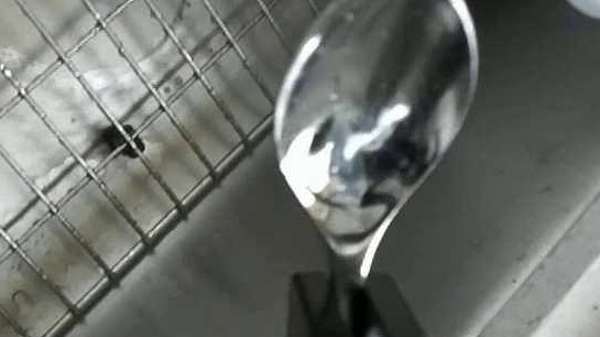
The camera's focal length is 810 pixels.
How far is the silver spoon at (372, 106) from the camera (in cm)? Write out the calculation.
Real size: about 3.7 cm
Opposite edges: (295, 56), (444, 154)
Size in pixels = sqrt((444 - 295)^2 + (154 - 56)^2) = 178 px
Distance = focal length * real size / size in pixels = 810 * 3.7 / 178 = 16.8 cm
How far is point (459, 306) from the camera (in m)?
0.301
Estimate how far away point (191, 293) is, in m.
0.420
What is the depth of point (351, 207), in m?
0.168
